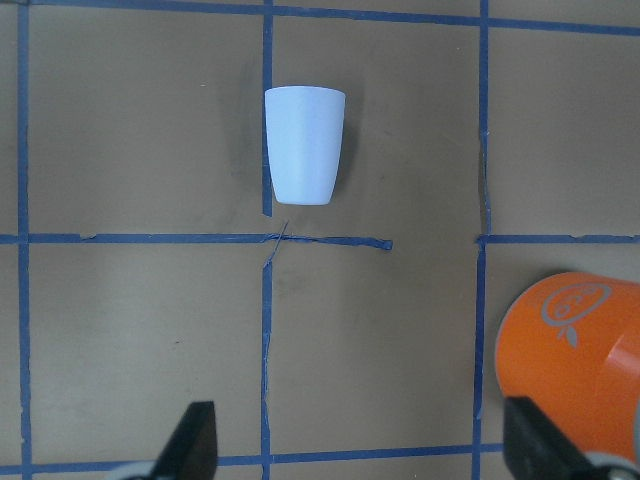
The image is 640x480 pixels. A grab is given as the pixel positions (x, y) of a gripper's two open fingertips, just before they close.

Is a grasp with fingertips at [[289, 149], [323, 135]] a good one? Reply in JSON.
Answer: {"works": false, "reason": "too_narrow"}

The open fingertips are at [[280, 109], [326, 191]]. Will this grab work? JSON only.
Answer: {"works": false, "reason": "too_narrow"}

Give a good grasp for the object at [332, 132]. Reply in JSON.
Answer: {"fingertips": [[257, 148], [349, 153]]}

